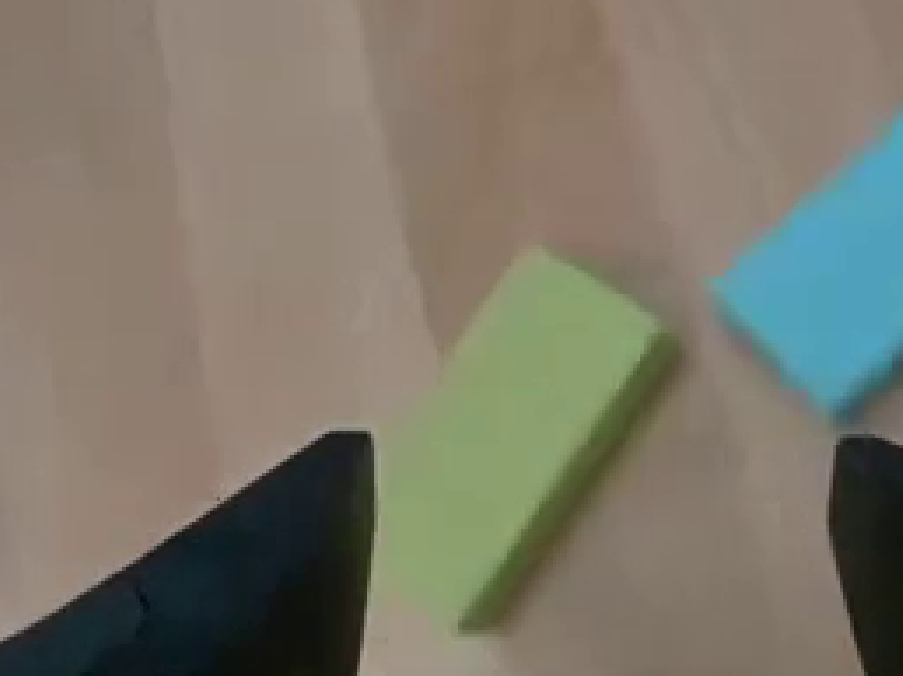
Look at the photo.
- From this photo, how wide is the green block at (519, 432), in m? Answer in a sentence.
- The breadth of the green block at (519, 432) is about 0.031 m.
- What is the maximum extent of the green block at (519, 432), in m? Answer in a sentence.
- The maximum extent of the green block at (519, 432) is roughly 0.064 m.
